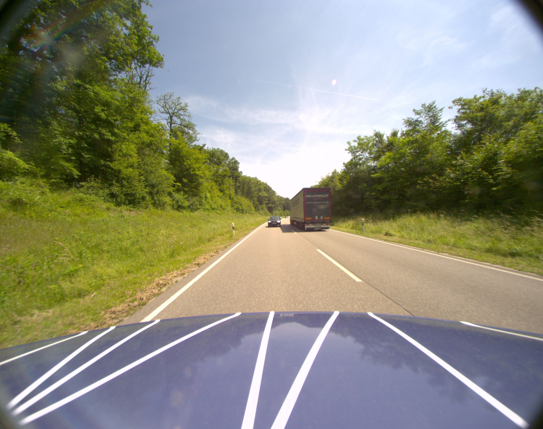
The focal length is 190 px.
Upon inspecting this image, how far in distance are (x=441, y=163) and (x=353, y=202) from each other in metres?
14.1

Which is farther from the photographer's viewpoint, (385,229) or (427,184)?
(427,184)

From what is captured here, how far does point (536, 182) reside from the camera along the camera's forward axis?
30.1 feet

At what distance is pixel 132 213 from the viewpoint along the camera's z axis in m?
14.2

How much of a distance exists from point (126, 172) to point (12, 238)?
33.2ft

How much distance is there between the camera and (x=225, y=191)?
146ft

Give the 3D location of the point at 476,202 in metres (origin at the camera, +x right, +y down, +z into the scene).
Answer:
(12.81, -0.89, 11.97)

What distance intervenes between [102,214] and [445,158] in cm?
2795

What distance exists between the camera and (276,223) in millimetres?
26972

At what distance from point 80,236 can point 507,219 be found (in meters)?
18.7

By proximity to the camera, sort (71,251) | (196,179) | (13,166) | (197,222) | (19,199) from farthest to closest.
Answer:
(196,179), (197,222), (13,166), (19,199), (71,251)

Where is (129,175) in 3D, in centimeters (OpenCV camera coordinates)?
(-1086, -314, 1446)

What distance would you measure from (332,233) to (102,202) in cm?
1737

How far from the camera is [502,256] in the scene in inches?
262

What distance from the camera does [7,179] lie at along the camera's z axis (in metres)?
8.62

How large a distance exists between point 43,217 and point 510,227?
19742 mm

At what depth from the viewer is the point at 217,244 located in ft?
38.3

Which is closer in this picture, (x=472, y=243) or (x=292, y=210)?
(x=472, y=243)

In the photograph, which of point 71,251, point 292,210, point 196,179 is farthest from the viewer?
point 292,210

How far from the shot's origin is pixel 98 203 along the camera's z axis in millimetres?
11246

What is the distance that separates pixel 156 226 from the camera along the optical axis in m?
12.8

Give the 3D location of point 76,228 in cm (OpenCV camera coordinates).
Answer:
(-833, 52, 812)

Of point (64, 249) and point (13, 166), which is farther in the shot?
point (13, 166)
